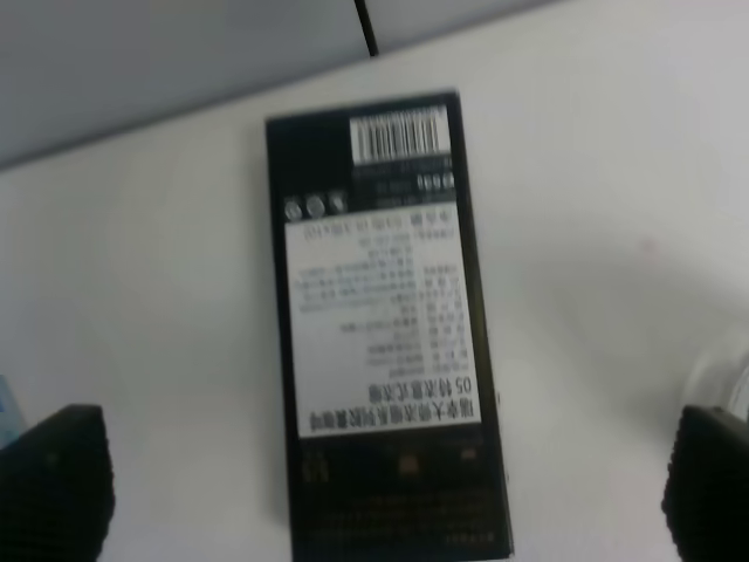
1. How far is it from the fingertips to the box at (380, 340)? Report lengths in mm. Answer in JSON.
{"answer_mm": 98}
